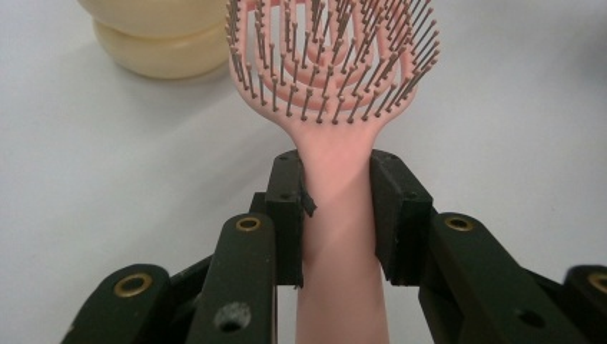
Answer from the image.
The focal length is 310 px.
### What's the length of the vector from the surface at (x=205, y=138) to the surface at (x=345, y=328)? (in centimetres) Number only.
15.1

### What's the length of the vector from the surface at (x=325, y=175) to the surface at (x=455, y=29)? (in centimetres) Number only.
26.4

### What's the length of the vector from the surface at (x=583, y=199) to the surface at (x=45, y=88)? (in centimetres) Number only.
36.2

### Find the difference in distance from the camera, the surface at (x=583, y=199) versus the surface at (x=405, y=291). (in centimetres) Number only.
3.7

### Along the viewing direction, how far away is the surface at (x=455, y=29)? (in centimetres) Number only.
28.2

### I'm trying to figure out if the surface at (x=205, y=138) or the surface at (x=325, y=175) is closer to the camera. Which?
surface at (x=325, y=175)

### distance from camera to the surface at (x=345, y=328)? (in centimetres) Number only.
8.3

### What's the distance from my viewpoint to the surface at (x=45, y=88)? (in centimetres) Number only.
20.8

